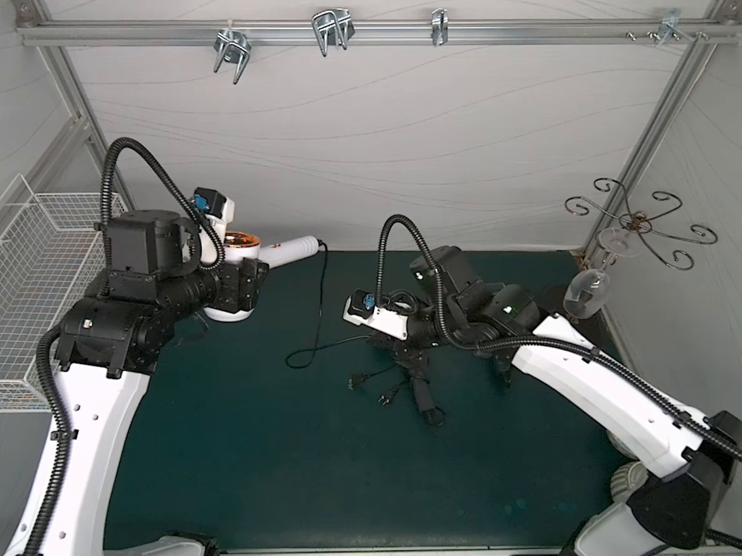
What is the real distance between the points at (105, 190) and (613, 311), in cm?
117.1
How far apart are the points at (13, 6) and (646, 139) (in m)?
1.23
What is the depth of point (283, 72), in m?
0.89
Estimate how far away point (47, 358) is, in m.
0.40
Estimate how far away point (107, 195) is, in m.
0.44
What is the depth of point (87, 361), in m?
0.41
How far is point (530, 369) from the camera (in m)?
0.51
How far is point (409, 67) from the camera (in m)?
0.90
